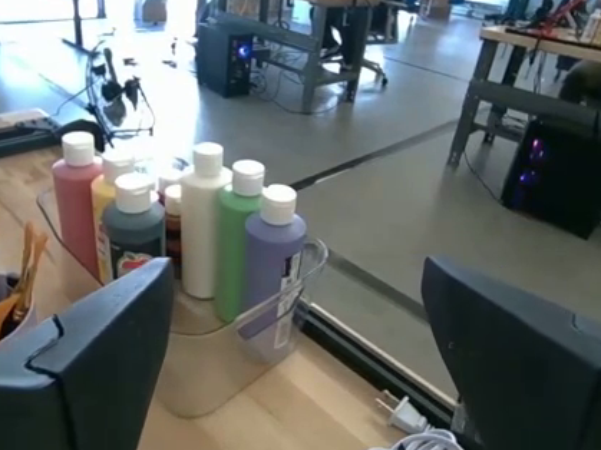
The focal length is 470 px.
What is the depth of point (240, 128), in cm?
313.8
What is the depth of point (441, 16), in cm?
514.5
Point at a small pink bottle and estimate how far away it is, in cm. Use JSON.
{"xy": [78, 168], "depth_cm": 42.1}
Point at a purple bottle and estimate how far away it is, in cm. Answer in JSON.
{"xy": [276, 227], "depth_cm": 36.6}
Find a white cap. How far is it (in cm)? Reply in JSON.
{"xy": [278, 197], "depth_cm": 36.1}
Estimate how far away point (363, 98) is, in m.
3.977
